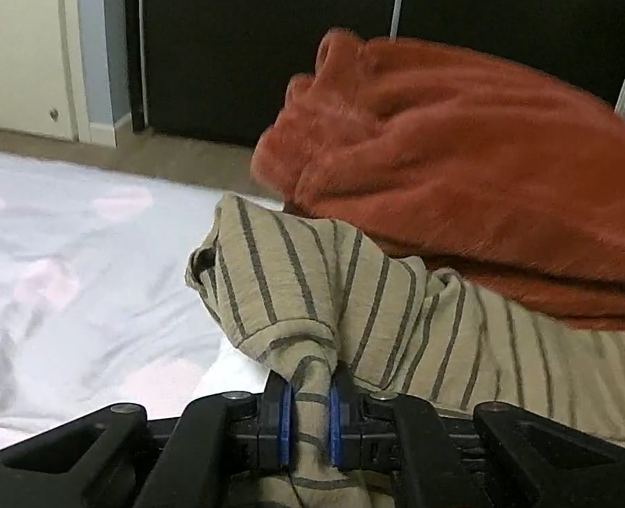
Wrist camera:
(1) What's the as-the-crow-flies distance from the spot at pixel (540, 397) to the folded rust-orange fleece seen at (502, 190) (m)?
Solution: 0.102
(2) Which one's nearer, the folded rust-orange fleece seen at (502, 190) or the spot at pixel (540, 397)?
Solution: spot at pixel (540, 397)
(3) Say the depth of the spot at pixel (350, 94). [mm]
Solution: 281
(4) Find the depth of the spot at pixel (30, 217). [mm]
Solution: 477
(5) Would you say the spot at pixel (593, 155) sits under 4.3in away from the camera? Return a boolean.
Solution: False
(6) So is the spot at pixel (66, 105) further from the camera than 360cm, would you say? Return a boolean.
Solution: False
